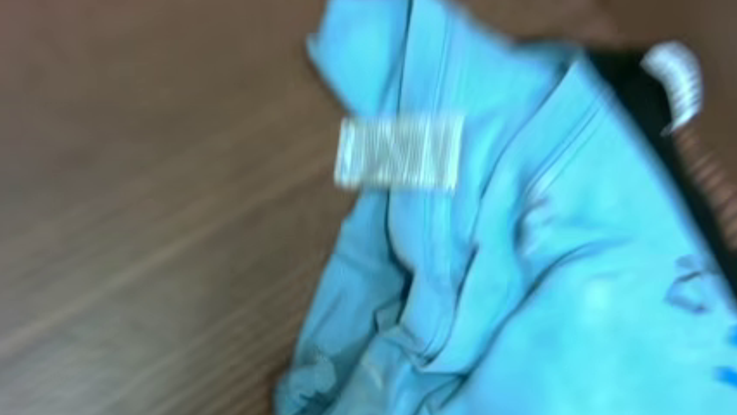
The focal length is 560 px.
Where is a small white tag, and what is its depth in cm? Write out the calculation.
Position in the image: (397, 151)
Edges: (338, 149), (460, 153)
Apparent size = sqrt((460 - 338)^2 + (153 - 149)^2) = 122 px
True size: about 4.6 cm
Depth = focal length * true size / apparent size = 560 * 4.6 / 122 = 21.1 cm
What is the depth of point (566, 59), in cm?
20.9
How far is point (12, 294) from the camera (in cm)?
17.6
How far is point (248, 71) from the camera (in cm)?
21.3
